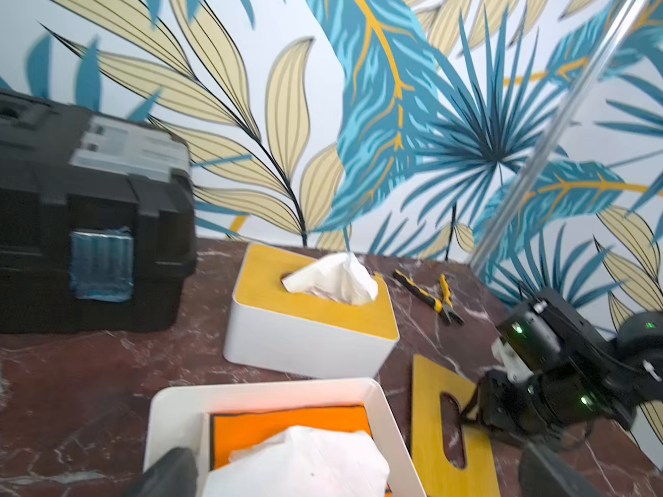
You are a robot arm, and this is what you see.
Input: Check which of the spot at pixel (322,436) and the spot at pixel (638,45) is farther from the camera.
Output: the spot at pixel (638,45)
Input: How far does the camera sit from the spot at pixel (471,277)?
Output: 87.7 cm
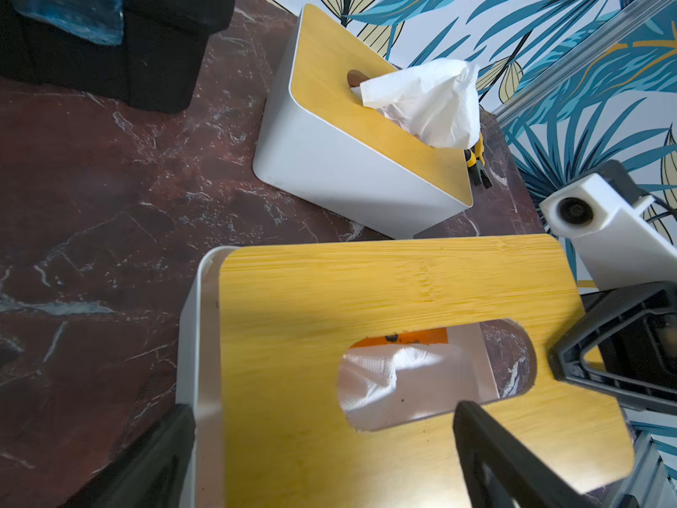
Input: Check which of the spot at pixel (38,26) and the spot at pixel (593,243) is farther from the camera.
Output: the spot at pixel (593,243)
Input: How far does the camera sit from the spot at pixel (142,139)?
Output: 22.2 cm
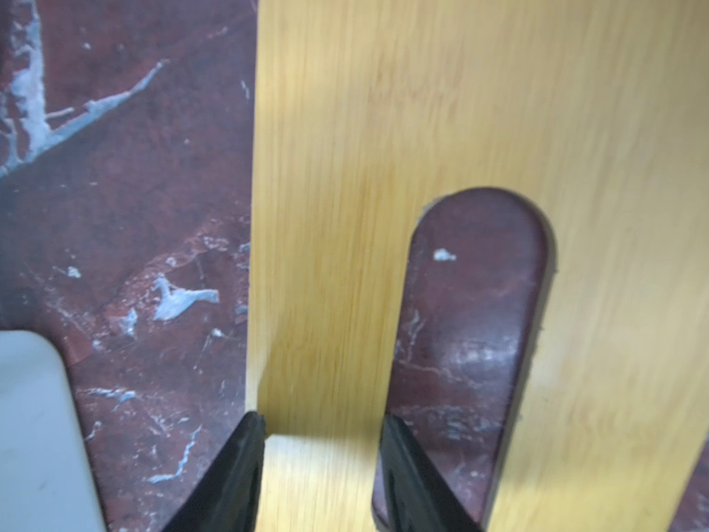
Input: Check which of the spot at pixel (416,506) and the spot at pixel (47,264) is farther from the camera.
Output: the spot at pixel (47,264)
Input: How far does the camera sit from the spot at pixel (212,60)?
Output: 7.8 cm
